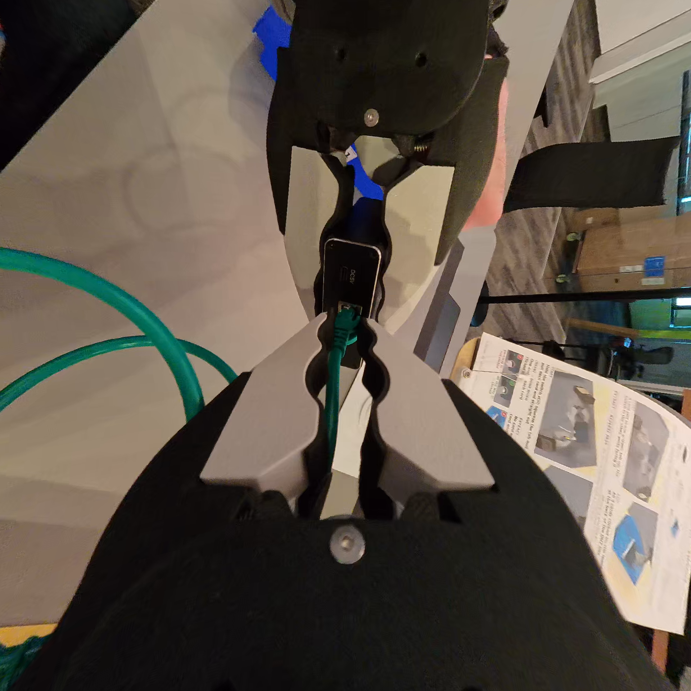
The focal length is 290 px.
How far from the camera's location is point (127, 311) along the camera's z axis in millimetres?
86

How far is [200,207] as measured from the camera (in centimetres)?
33.1

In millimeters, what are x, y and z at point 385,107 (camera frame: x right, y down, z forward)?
(15, -91, 111)

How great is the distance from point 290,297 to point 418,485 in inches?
14.80

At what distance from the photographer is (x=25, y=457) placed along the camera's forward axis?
0.255 meters

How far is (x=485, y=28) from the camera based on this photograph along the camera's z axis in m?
0.093

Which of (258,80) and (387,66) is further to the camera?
(258,80)

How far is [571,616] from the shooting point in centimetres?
4.2

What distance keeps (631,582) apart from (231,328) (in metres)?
0.597

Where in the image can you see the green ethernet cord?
(333, 389)

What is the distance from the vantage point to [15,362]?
0.247m

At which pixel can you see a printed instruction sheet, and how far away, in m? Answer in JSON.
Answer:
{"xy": [598, 467], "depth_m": 0.385}

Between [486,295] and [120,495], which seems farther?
[486,295]

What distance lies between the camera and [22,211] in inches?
9.58

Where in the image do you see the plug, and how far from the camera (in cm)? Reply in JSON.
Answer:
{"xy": [346, 319], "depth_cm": 14.7}

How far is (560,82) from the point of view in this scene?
115.47 inches

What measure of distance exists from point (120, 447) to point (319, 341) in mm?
311

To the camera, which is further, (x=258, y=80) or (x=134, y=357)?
(x=258, y=80)

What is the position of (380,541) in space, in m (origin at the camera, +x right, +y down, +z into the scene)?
(0.006, 0.034, 0.050)

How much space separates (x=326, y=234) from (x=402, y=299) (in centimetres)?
5.1
